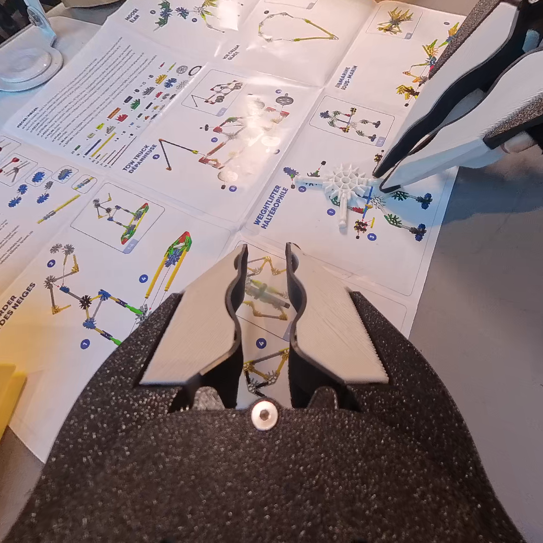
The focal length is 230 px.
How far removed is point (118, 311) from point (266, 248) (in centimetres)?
12.1

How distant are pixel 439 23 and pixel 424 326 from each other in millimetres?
362

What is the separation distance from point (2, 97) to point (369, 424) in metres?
0.47

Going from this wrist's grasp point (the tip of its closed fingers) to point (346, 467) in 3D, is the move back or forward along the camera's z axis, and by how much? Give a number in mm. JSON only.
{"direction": "back", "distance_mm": 108}

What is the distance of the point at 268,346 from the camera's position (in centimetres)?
15.4

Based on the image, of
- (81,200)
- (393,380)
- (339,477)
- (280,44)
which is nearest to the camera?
(339,477)

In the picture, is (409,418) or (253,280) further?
(253,280)

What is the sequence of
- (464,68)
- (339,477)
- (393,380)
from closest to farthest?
(339,477)
(393,380)
(464,68)

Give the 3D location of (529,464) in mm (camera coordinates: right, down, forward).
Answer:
(141, 105, 124)

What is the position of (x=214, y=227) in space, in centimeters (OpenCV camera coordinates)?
(-4.8, -3.7, 19.1)

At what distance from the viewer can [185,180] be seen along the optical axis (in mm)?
210

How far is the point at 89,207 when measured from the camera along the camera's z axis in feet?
0.67

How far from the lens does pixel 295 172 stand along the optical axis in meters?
0.21

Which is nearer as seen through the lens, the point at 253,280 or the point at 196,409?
the point at 196,409

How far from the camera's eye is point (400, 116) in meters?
0.22

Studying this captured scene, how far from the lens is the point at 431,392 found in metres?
0.06

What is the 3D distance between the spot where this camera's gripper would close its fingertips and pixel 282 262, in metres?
0.03

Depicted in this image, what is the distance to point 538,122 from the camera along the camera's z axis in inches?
4.38

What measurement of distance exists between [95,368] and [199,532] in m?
0.16

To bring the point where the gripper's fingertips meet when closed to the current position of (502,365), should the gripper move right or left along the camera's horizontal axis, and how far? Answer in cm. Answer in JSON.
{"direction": "right", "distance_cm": 14.4}

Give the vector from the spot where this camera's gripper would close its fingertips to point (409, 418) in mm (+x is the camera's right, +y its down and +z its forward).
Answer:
(34, 50, -97)

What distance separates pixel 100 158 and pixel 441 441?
12.17 inches

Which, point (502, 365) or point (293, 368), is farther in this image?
point (502, 365)

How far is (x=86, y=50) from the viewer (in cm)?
27.5

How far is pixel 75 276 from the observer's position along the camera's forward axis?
0.592ft

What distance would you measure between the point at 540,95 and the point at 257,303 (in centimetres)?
18.5

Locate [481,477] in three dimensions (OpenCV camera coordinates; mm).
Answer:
(43, 42, 47)
